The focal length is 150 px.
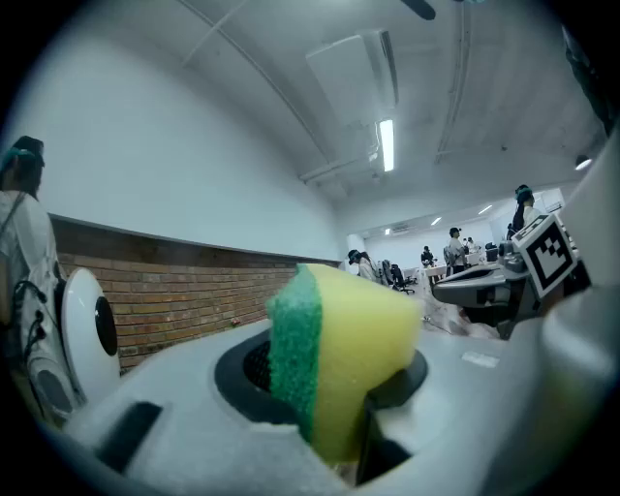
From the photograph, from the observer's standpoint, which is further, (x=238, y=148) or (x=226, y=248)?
(x=238, y=148)

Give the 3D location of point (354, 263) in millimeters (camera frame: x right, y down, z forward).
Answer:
(642, 269, 2256)

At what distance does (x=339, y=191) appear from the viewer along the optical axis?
3.352 metres

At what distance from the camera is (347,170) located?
8.646 feet

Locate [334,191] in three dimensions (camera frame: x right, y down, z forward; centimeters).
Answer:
(50.5, -130.0, 333.0)

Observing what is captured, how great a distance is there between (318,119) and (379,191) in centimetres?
222.7

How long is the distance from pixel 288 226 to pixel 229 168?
0.912 m

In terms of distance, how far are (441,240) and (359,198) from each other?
4.351 meters

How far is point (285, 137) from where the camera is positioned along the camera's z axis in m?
1.847

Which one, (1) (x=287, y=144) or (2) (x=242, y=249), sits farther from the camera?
(1) (x=287, y=144)

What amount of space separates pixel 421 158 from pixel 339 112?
2.486 metres

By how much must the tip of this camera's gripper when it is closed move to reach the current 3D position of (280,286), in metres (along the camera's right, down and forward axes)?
(-0.388, 0.413, 1.526)

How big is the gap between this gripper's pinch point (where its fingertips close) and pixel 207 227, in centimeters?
106.8

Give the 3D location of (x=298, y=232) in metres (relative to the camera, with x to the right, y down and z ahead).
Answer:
(-0.196, -0.177, 1.964)

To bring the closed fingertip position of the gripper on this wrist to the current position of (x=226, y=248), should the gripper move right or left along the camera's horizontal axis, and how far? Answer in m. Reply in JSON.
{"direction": "left", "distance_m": 0.657}

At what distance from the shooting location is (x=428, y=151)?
2273mm

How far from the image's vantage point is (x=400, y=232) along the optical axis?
5.530 metres

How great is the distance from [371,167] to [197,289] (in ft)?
10.380

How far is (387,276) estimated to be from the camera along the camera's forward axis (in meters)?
2.320

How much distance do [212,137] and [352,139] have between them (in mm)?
2070

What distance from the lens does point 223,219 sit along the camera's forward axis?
990mm

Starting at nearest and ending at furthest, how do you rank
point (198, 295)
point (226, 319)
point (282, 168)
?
point (198, 295), point (226, 319), point (282, 168)

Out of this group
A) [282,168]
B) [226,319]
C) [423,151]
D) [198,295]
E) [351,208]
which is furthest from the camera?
[351,208]

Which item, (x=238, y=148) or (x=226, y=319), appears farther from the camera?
(x=238, y=148)

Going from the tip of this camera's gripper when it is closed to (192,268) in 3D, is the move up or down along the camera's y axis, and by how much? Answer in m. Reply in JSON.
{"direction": "down", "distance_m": 0.105}

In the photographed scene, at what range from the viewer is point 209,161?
91.0 cm

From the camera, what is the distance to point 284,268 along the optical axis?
5.788ft
